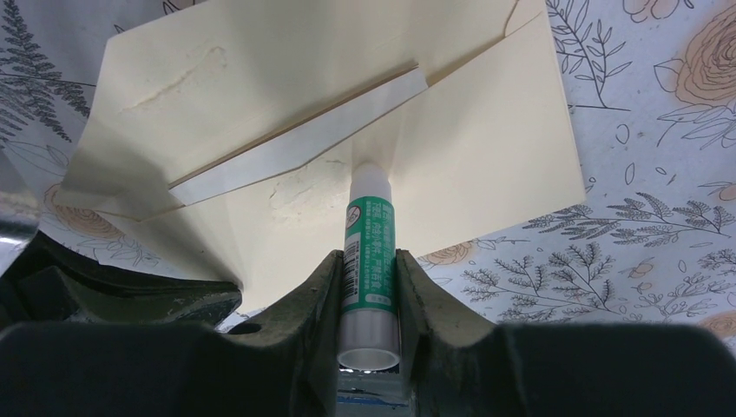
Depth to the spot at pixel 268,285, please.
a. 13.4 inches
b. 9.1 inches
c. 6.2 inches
b
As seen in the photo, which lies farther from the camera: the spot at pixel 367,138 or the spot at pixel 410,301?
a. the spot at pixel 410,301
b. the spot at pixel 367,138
b
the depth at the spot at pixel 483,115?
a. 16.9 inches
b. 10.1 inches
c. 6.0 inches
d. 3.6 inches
c
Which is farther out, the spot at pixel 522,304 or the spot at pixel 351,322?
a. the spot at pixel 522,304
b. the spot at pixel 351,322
a
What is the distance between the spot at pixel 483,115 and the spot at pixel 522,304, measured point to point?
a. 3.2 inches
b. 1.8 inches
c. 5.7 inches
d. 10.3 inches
c
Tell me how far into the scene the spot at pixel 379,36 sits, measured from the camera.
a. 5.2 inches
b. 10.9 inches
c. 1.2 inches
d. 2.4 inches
a
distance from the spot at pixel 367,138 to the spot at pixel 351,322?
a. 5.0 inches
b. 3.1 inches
b
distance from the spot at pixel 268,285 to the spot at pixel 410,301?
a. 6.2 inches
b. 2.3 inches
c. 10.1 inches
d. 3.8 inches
a
